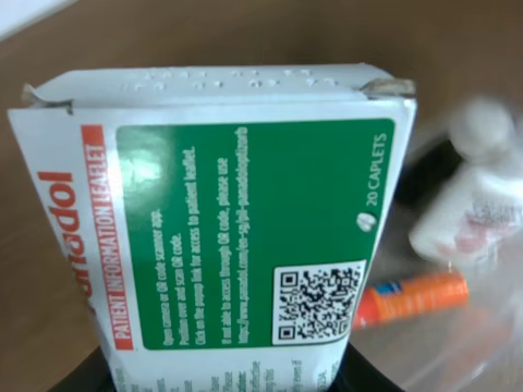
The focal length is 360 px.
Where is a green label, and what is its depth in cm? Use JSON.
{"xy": [253, 196], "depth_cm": 5.0}
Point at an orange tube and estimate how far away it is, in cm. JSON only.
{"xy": [398, 299], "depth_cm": 27.6}
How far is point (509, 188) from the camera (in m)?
0.241
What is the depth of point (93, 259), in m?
0.055
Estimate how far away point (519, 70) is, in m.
0.367
